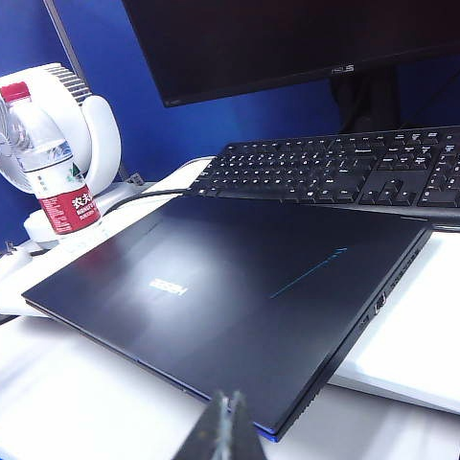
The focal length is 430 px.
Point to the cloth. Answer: No cloth visible
Can you see a black laptop? Answer: Yes
